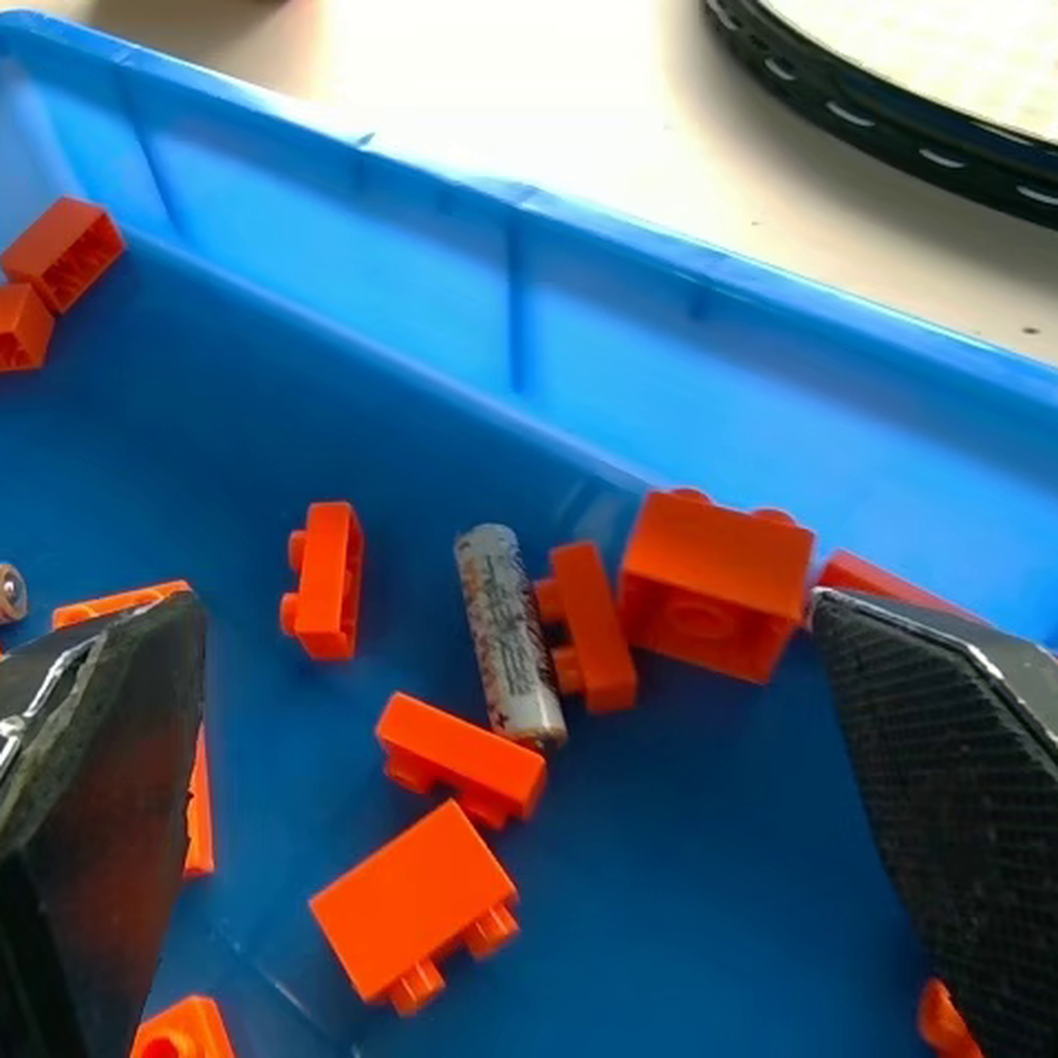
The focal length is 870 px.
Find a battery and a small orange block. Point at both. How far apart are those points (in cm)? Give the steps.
Battery: pixel (508, 633), depth: about 16.5 cm
Small orange block: pixel (428, 893), depth: about 14.2 cm
Offset across the image: about 4.3 cm
Depth offset = 16.5 - 14.2 = 2.3 cm
Total distance = sqrt(offset across the image^2 + depth offset^2) = sqrt(4.3^2 + 2.3^2) = 4.9 cm
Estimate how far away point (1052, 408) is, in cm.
12.3
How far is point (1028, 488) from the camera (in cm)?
13.3
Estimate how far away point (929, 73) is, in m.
0.235
